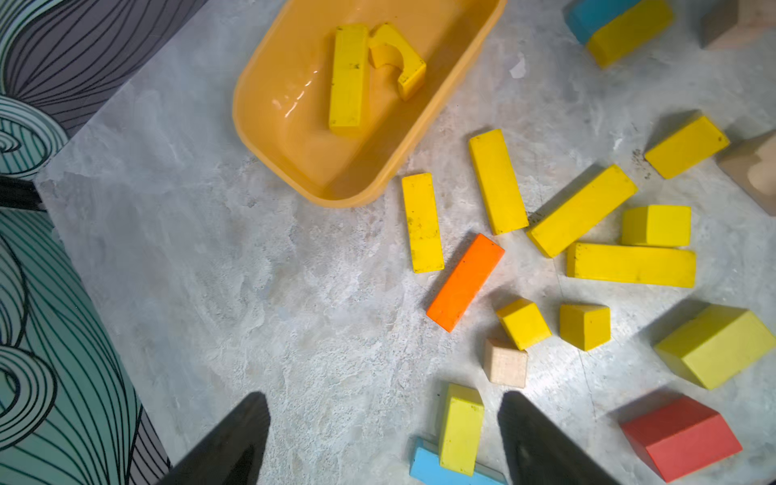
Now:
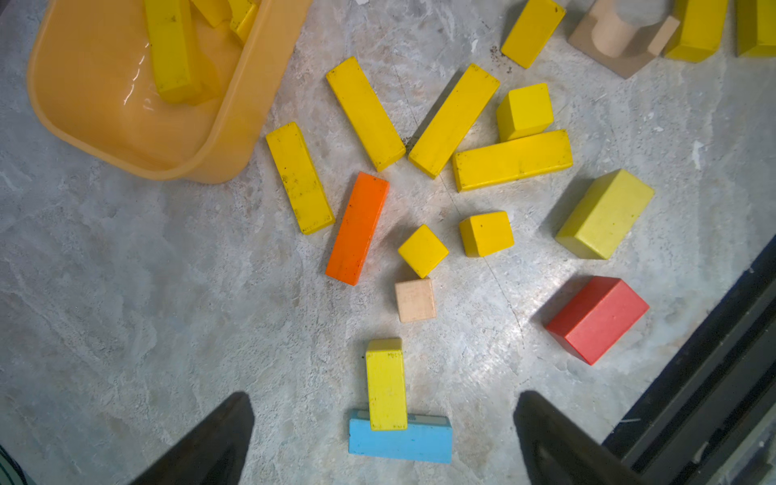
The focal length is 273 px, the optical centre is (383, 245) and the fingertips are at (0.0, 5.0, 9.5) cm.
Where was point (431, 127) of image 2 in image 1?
[559, 212]
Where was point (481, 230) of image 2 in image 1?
[590, 326]
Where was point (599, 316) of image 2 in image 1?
[688, 440]
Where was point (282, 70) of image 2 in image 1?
[431, 124]
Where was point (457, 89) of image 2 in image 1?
[594, 184]
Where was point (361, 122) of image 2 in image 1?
[492, 188]
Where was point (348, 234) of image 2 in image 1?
[456, 285]
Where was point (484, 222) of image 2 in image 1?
[593, 319]
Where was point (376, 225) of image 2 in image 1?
[482, 284]
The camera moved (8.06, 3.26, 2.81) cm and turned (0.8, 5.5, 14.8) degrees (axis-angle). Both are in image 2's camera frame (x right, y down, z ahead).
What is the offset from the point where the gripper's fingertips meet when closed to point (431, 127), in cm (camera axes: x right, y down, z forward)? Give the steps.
Same point in image 1: (559, 212)
Lens distortion: small
Corrected for the turn = (559, 212) rotated by (-0.8, -5.5, -14.8) degrees = (511, 179)
Parallax in x = 511 - 431 = 80 px
Pixels from centre = 511 - 383 = 128 px
Depth = (focal length × move right - pixels from centre × move ahead) / parallax = (273 × 8.06 - 128 × 2.81) / 80 = (2200.38 - 359.68) / 80 = 1840.7 / 80 = 23.0 cm
Right of the camera ≈ 4.0 cm
Down from the camera ≈ -9.4 cm
Offset = (right, down, depth) - fingertips = (4.0, -9.4, 23.0) - (0.0, 5.0, 9.5) = (4.0, -14.4, 13.5) cm
If I closed now, would that point be between the fingertips? no
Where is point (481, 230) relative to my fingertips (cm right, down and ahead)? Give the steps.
Same point in image 1: (590, 326)
Lens distortion: small
Corrected for the turn = (590, 326) rotated by (-0.8, -5.5, -14.8) degrees = (565, 276)
Parallax in x = 565 - 481 = 84 px
Pixels from centre = 565 - 383 = 182 px
Depth = (focal length × move right - pixels from centre × move ahead) / parallax = (273 × 8.06 - 182 × 2.81) / 84 = (2200.38 - 511.42) / 84 = 1688.96 / 84 = 20.1 cm
Right of the camera = (x - centre x) × depth / focal length = (481 - 383) × 20.1 / 273 = 7.2 cm
Down from the camera = (y - centre y) × depth / focal length = (230 - 245) × 20.1 / 273 = -1.1 cm
Offset = (right, down, depth) - fingertips = (7.2, -1.1, 20.1) - (0.0, 5.0, 9.5) = (7.2, -6.1, 10.6) cm
If I closed now, would that point be between the fingertips? no
